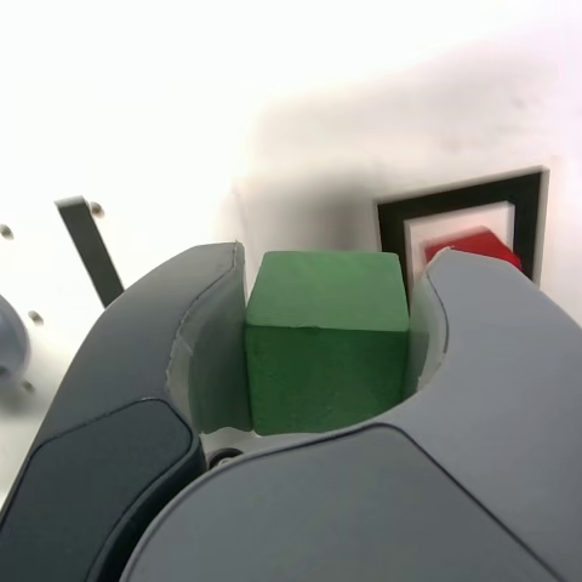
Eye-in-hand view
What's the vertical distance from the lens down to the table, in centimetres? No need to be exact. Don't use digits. Twenty-seven centimetres
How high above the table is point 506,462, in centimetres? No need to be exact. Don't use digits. Twenty-three centimetres
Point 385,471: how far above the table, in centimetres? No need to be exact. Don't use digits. Twenty-four centimetres
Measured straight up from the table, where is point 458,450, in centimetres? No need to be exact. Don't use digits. Twenty-three centimetres
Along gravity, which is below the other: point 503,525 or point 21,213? Point 21,213
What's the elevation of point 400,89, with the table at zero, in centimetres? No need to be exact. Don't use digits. Zero centimetres
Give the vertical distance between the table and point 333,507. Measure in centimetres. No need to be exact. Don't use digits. Twenty-four centimetres
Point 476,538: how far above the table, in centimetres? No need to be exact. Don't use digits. Twenty-four centimetres
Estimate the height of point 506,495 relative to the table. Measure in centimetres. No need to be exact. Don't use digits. Twenty-four centimetres
